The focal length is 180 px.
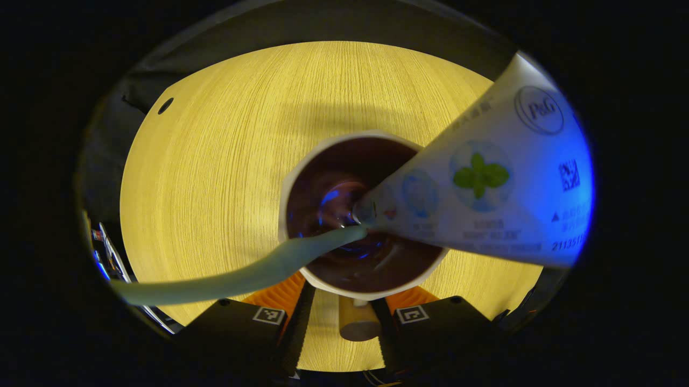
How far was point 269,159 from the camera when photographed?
204mm

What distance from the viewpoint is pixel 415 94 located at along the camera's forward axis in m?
0.223

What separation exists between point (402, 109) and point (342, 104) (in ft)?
0.300

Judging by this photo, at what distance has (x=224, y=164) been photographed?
0.199 meters

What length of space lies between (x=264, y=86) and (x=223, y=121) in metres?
0.096

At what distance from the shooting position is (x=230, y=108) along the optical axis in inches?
8.02

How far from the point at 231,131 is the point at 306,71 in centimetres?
17.0

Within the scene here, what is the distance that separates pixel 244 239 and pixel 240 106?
233 millimetres

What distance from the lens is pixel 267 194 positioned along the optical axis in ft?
0.658

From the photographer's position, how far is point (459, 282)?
0.202m

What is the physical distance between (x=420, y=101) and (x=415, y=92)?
0.075 ft

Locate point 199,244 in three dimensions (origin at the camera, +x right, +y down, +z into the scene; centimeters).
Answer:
(-22.3, 8.3, 18.9)

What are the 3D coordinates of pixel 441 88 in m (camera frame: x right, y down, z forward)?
(0.194, -0.243, 0.230)

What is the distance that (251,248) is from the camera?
195 mm

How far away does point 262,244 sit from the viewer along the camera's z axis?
19.6cm

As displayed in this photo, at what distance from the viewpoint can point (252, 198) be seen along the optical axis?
20.0 centimetres

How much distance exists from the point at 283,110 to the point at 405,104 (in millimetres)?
185

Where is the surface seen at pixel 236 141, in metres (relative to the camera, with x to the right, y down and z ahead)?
(-0.153, -0.092, 0.202)
